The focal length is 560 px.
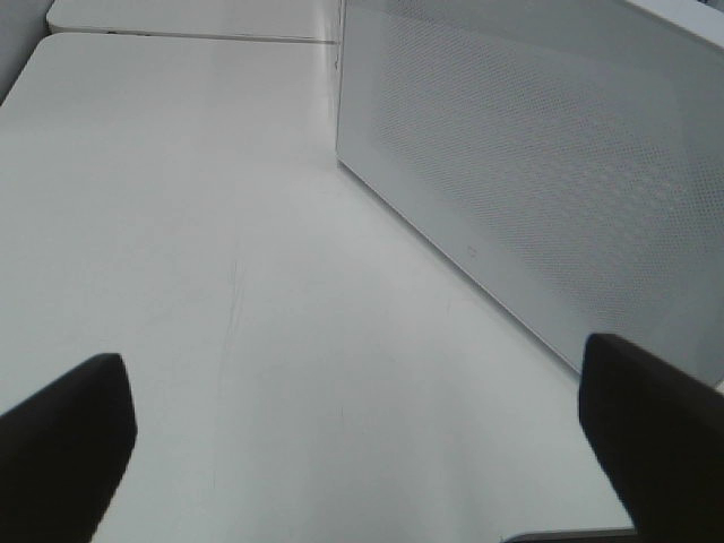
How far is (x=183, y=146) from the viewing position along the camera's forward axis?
578mm

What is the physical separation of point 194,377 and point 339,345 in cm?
11.1

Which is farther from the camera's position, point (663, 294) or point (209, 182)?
point (209, 182)

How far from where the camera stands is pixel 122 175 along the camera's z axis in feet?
1.786

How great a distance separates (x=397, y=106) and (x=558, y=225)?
0.521 ft

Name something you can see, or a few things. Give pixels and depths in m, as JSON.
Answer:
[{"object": "microwave door", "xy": [543, 170], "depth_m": 0.363}]

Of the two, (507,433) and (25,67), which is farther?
(25,67)

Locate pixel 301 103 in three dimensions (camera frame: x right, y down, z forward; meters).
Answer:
(-0.067, -0.164, 0.641)

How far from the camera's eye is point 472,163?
0.412 m

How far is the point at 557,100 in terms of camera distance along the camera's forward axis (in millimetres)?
332

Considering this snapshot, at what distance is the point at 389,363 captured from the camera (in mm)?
431

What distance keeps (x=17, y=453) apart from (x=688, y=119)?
0.303 m

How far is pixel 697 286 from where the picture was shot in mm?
314

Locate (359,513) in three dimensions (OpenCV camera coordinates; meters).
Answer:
(0.000, 0.170, 0.360)

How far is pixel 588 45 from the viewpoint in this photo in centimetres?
30.2

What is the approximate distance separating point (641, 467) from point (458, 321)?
36.2cm

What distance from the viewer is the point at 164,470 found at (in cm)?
36.9

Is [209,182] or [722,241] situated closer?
[722,241]
